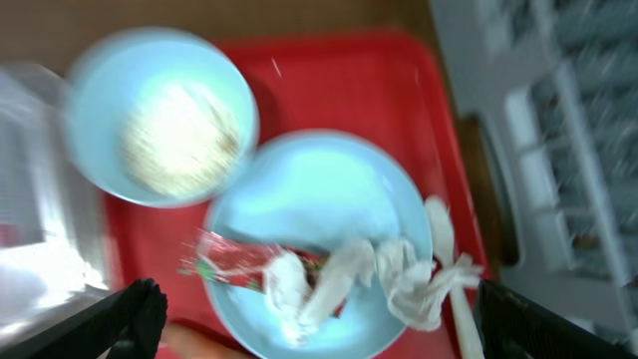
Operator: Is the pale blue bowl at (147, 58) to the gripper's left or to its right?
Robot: left
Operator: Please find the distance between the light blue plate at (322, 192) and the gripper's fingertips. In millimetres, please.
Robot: 186 millimetres
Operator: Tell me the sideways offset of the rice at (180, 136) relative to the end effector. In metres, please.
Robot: left by 0.107 metres
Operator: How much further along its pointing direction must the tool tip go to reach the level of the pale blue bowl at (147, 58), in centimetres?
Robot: 17.4 centimetres
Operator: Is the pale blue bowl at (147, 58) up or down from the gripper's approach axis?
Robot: up
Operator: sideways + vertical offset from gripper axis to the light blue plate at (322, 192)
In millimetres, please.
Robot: right by 3 millimetres, then down by 60 millimetres
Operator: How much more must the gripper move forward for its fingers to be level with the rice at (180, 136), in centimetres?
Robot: 16.9 centimetres
